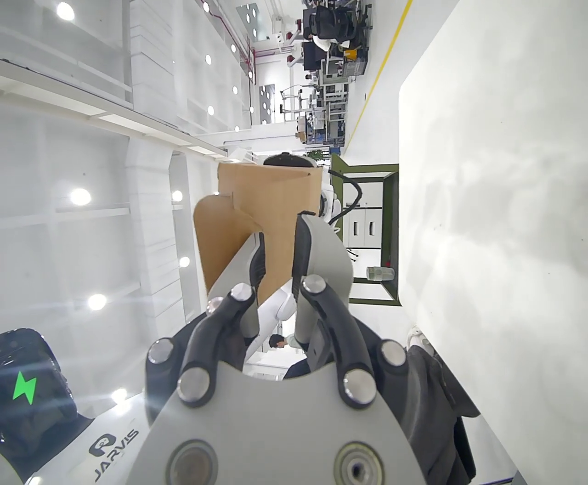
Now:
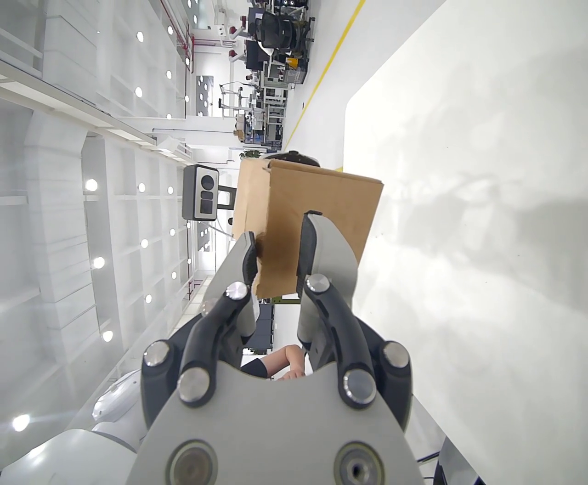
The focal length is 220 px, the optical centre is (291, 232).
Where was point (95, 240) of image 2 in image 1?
[182, 243]
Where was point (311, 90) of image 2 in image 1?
[372, 79]
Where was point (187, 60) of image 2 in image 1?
[250, 73]
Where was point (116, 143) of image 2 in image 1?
[195, 158]
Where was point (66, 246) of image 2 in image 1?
[161, 246]
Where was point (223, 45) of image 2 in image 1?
[282, 51]
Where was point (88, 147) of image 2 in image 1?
[174, 164]
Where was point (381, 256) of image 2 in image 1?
[435, 248]
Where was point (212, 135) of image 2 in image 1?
[274, 140]
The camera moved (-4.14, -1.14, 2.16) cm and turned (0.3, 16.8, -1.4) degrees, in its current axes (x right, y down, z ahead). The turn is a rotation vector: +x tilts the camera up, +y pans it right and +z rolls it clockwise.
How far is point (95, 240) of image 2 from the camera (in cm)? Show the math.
Same point in image 1: (182, 243)
Lens distortion: too large to triangulate
Estimated depth ~ 379.2 cm
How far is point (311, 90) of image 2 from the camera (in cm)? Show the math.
Same point in image 1: (372, 79)
Lens distortion: small
Without the rotation = (372, 79) rotated by (-0.3, -16.8, 1.4) degrees = (307, 91)
Disparity in x = 307 - 311 = -4 px, too small to triangulate
Estimated depth ~ 259.4 cm
